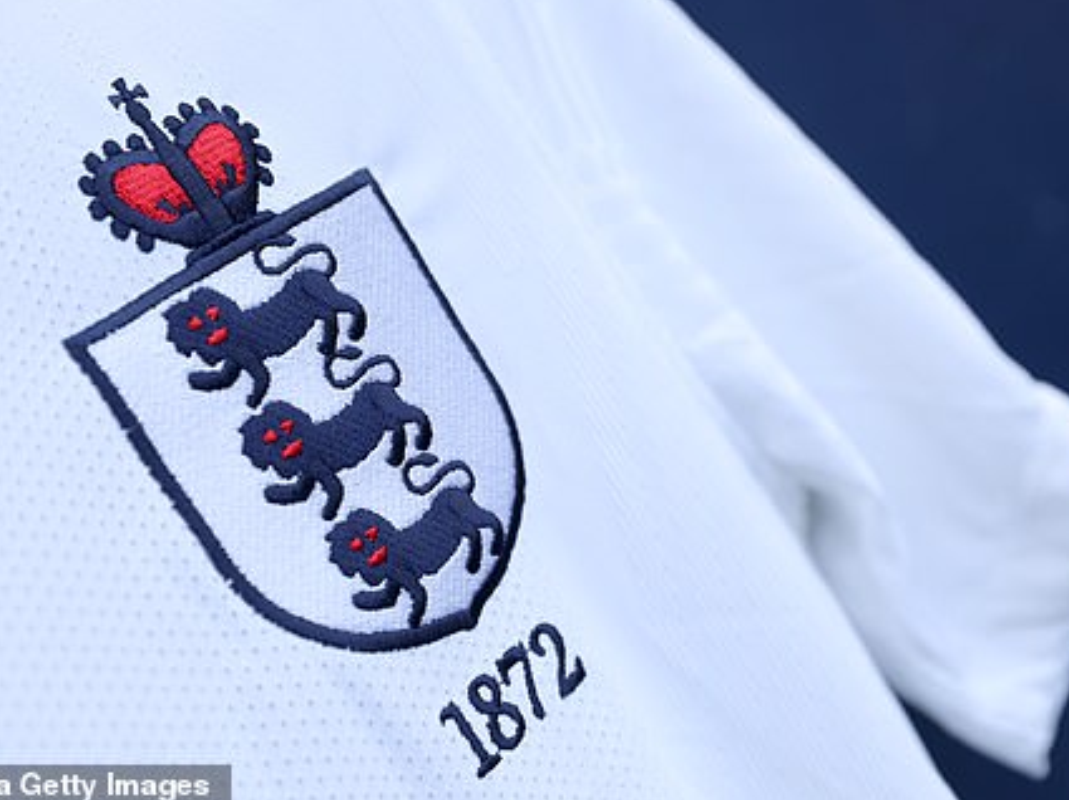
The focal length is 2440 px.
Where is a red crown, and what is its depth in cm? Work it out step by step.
Position in the image: (177, 174)
Edge pixels: (81, 184), (267, 159)
Apparent span = √((267 − 81)² + (184 − 159)²) = 188 px
Physical span ≈ 2.9 cm
Distance = focal length × physical span ÷ apparent span = 2440 × 2.9 ÷ 188 = 37.6 cm
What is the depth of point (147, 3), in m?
0.381
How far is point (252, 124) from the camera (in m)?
0.383
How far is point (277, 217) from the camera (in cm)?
37.8
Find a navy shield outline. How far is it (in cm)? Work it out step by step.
Position in the image: (328, 386)
Edge pixels: (202, 255), (469, 627)
Apparent span = √((469 − 202)² + (627 − 255)²) = 458 px
Physical span ≈ 7.0 cm
Distance = focal length × physical span ÷ apparent span = 2440 × 7.0 ÷ 458 = 37.3 cm
